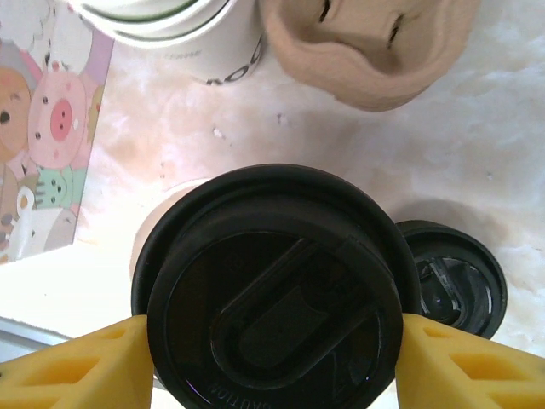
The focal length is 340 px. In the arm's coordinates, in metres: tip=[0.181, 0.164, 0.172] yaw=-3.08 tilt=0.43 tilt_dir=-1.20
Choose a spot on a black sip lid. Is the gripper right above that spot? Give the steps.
Black sip lid: pixel (272, 290)
Where the gripper would land: (274, 334)
Error right in the picture ≈ 0.000 m
Error up in the picture ≈ 0.014 m
Picture right, in the arm's axes = (cos(yaw), sin(yaw)) = (cos(-3.08), sin(-3.08)) = (-0.998, -0.062)
Picture up, in the arm's axes = (-sin(yaw), cos(yaw)) = (0.062, -0.998)
Move = error right * picture right + error up * picture up = 0.000 * (-0.998, -0.062) + 0.014 * (0.062, -0.998) = (0.001, -0.014) m
New position = tip + move = (0.181, 0.164) + (0.001, -0.014) = (0.182, 0.150) m
Distance to move = sqrt(0.001^2 + (-0.014)^2) = 0.014 m
Lined up (within 0.02 m)? 0.014 < 0.02, so yes
